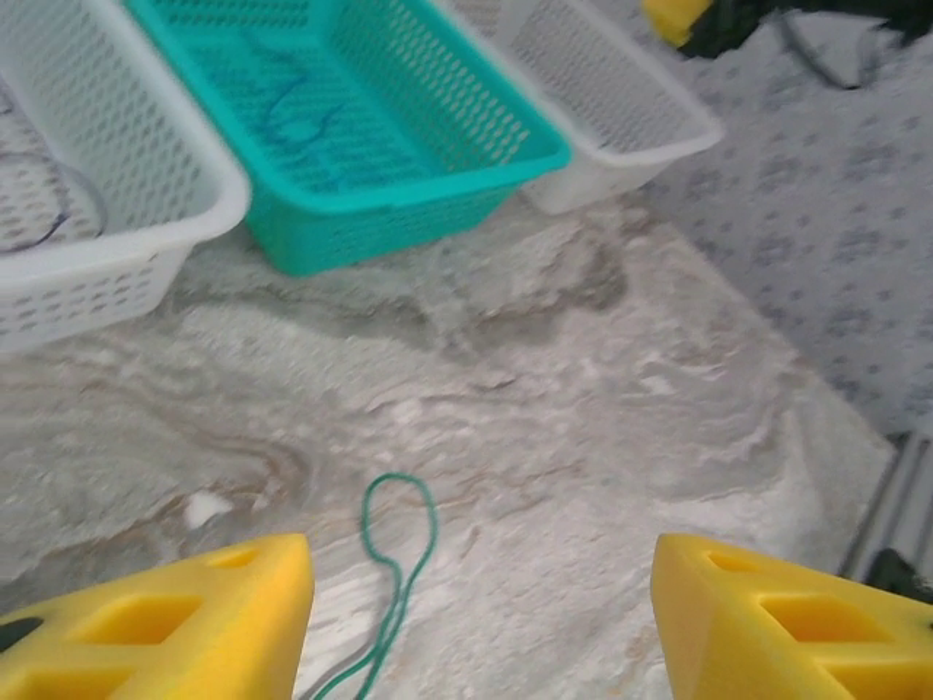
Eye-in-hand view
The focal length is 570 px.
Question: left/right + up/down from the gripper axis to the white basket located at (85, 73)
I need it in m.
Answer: Left by 0.242 m / up by 0.076 m

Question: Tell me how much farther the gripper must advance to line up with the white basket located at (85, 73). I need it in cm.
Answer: 31.3 cm

